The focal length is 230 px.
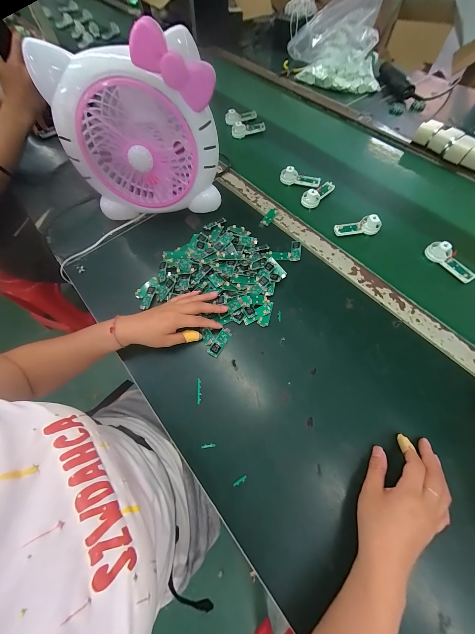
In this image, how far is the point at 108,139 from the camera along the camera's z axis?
0.407 meters

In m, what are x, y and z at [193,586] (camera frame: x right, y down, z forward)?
(-0.153, 0.932, 0.787)

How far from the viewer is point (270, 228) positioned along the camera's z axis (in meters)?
0.492

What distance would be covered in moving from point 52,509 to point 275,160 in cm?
85.5

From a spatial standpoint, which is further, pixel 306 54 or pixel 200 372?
pixel 306 54

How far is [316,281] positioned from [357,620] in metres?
0.411

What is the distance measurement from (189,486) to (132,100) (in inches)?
25.67

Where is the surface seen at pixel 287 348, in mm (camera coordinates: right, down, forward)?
(83, 52, 377)

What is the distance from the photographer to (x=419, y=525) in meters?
0.244

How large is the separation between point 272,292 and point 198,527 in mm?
422

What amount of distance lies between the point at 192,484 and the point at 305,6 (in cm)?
135.8

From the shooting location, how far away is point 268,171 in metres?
0.725

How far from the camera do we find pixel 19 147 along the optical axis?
2.172 ft

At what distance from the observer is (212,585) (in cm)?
77.4

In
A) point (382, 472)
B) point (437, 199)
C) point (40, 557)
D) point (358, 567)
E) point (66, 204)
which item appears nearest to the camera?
point (40, 557)

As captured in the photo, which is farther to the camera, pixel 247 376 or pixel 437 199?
pixel 437 199

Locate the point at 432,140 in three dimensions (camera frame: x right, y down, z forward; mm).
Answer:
(470, -427, 550)

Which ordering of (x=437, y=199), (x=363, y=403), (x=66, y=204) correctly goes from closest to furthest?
(x=363, y=403) < (x=66, y=204) < (x=437, y=199)

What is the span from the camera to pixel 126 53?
0.309 meters

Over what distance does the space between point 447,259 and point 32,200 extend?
89.1 cm

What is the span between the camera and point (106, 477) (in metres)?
0.209

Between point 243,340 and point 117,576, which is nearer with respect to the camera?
point 117,576

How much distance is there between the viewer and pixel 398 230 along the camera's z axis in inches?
18.57
